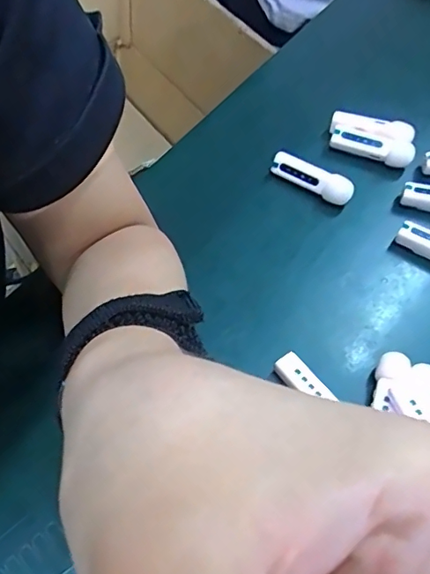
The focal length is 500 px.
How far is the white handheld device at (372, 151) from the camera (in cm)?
39.4
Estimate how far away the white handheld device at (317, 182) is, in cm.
37.9
